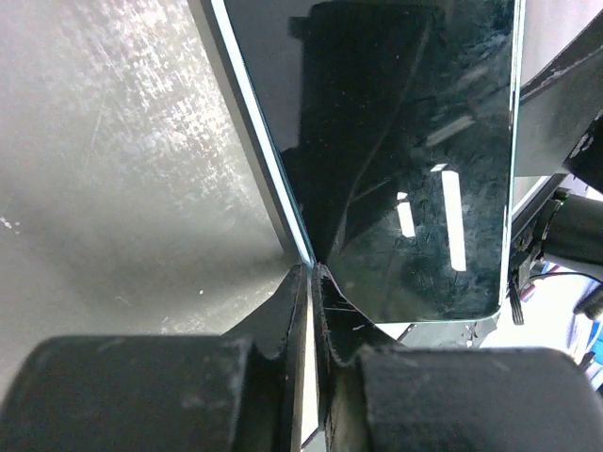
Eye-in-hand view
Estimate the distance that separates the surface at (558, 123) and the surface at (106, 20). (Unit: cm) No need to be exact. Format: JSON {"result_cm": 15}
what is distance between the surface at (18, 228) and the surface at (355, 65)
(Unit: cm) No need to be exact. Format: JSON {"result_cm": 10}
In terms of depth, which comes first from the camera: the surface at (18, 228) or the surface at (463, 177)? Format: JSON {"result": "surface at (18, 228)"}
